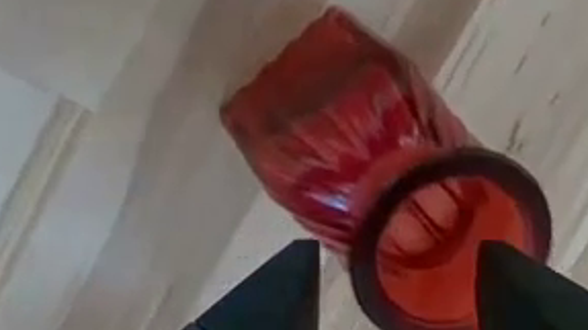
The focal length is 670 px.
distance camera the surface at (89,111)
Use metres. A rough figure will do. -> 0.21 metres
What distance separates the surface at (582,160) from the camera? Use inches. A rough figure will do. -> 9 inches
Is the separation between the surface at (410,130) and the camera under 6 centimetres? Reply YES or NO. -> NO
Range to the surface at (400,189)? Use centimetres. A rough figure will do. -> 12 centimetres
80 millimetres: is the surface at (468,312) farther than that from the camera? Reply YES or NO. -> YES
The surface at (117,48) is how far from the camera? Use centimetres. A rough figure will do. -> 20 centimetres
